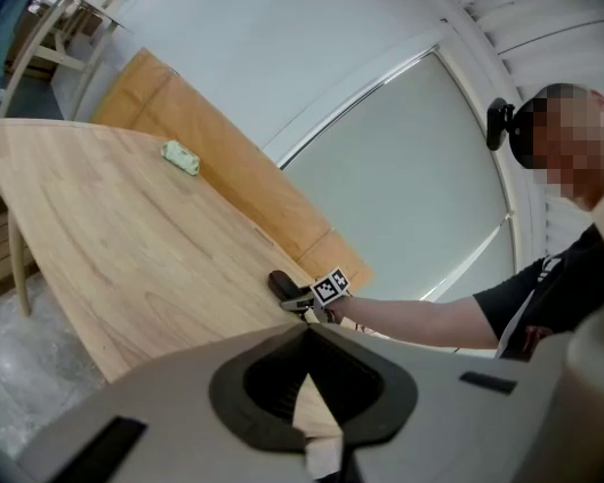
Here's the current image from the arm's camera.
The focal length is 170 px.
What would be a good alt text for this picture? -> A person wearing a head-mounted device reaches over a wooden table, seen from a gripper's wide-angle camera.
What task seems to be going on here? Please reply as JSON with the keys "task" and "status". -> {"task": "handling a dark object at the edge of a wooden table", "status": "in progress"}
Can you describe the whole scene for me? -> A tilted, wide-angle view shows a light wooden table with a small pale green packet on it and a person in a dark T-shirt reaching in from the right. Near the person's hand are a dark object and black-and-white square markers. Behind the table are brown cardboard-like panels, a pale wall and a large whitish panel, while part of the grey and black gripper fills the bottom of the view.
Estimate the distance between the camera and the spot @ column 280, row 282. -> about 0.504 meters
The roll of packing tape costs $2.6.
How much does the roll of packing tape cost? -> The roll of packing tape costs $2.6.
